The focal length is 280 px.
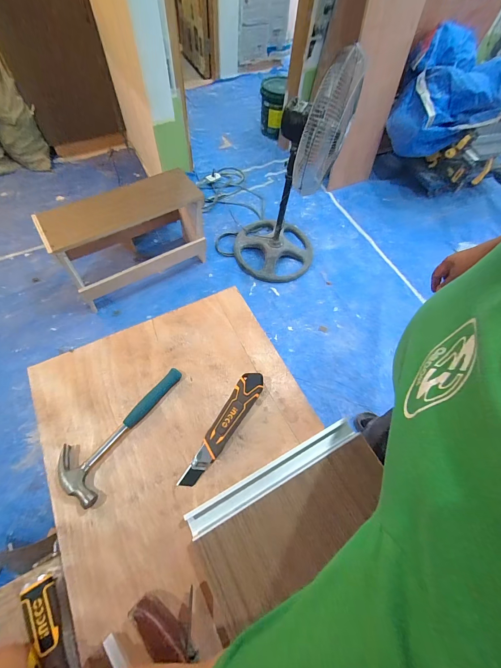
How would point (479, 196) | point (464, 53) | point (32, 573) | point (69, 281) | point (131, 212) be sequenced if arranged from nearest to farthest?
point (32, 573) < point (131, 212) < point (69, 281) < point (464, 53) < point (479, 196)

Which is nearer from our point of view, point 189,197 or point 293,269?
point 189,197

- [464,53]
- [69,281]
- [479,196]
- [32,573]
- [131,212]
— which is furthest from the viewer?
[479,196]

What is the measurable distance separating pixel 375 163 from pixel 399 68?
52.3 cm

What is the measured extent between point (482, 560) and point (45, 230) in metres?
1.445

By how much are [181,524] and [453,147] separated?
225.9 centimetres

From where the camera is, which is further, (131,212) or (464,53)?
(464,53)

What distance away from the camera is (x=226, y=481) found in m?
0.468

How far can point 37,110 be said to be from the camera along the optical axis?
75.49 inches

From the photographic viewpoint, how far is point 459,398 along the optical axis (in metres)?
0.216

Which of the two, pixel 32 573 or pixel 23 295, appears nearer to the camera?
pixel 32 573

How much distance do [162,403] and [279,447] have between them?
22.8 centimetres

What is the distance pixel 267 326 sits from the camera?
1.490 metres

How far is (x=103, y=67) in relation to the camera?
1.763 metres

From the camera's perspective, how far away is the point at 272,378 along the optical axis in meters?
0.564

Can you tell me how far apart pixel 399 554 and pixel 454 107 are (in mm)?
2197

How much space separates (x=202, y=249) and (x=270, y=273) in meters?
0.415

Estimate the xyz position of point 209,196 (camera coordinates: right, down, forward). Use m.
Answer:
(-0.285, -0.943, 1.896)

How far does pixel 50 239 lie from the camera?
1098mm

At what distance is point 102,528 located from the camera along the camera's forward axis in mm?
427

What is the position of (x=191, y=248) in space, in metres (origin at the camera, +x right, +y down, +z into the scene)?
(-0.329, -0.472, 1.519)

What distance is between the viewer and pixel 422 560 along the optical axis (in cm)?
15.7

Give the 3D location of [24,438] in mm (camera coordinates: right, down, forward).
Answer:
(-960, 441, 1163)
